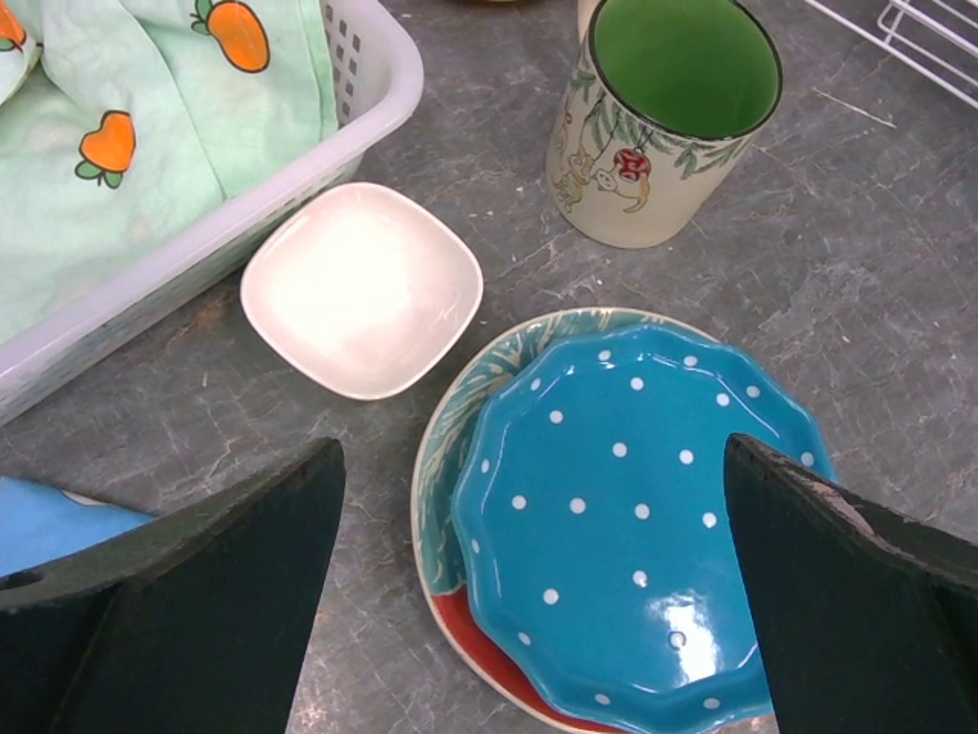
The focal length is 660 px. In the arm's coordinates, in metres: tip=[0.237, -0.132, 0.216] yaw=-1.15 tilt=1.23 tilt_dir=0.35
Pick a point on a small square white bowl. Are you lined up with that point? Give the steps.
Small square white bowl: at (364, 279)
Spot straight below the gripper: (468, 531)
Error right in the picture ≈ -0.058 m
Error up in the picture ≈ 0.131 m
Picture right, in the arm's axes = (cos(yaw), sin(yaw)) = (cos(-1.15), sin(-1.15)) = (0.408, -0.913)
Picture up, in the arm's axes = (-sin(yaw), cos(yaw)) = (0.913, 0.408)
Move = error right × picture right + error up × picture up = -0.058 × (0.408, -0.913) + 0.131 × (0.913, 0.408) = (0.096, 0.106) m
New position = tip + move = (0.237, -0.132) + (0.096, 0.106) = (0.333, -0.026) m
Distance to move = √(0.096² + 0.106²) = 0.143 m
Lined up (within 0.02 m)? 0.143 ≥ 0.02, so no
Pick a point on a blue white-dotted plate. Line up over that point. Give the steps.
Blue white-dotted plate: at (589, 508)
Spot straight below the gripper: (468, 531)
Error right in the picture ≈ 0.060 m
Error up in the picture ≈ 0.012 m
Picture right, in the arm's axes = (cos(yaw), sin(yaw)) = (cos(-1.15), sin(-1.15)) = (0.408, -0.913)
Picture up, in the arm's axes = (-sin(yaw), cos(yaw)) = (0.913, 0.408)
Move = error right × picture right + error up × picture up = 0.060 × (0.408, -0.913) + 0.012 × (0.913, 0.408) = (0.035, -0.050) m
New position = tip + move = (0.237, -0.132) + (0.035, -0.050) = (0.272, -0.182) m
Distance to move = √(0.035² + (-0.050)²) = 0.061 m
Lined up to begin with (within 0.02 m)? 0.061 ≥ 0.02, so no
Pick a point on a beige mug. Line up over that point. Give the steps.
Beige mug: at (674, 80)
Spot straight below the gripper: (468, 531)
Error right in the picture ≈ 0.111 m
Error up in the picture ≈ 0.253 m
Picture right, in the arm's axes = (cos(yaw), sin(yaw)) = (cos(-1.15), sin(-1.15)) = (0.408, -0.913)
Picture up, in the arm's axes = (-sin(yaw), cos(yaw)) = (0.913, 0.408)
Move = error right × picture right + error up × picture up = 0.111 × (0.408, -0.913) + 0.253 × (0.913, 0.408) = (0.276, 0.002) m
New position = tip + move = (0.237, -0.132) + (0.276, 0.002) = (0.513, -0.130) m
Distance to move = √(0.276² + 0.002²) = 0.276 m
Lined up to begin with (within 0.02 m)? 0.276 ≥ 0.02, so no
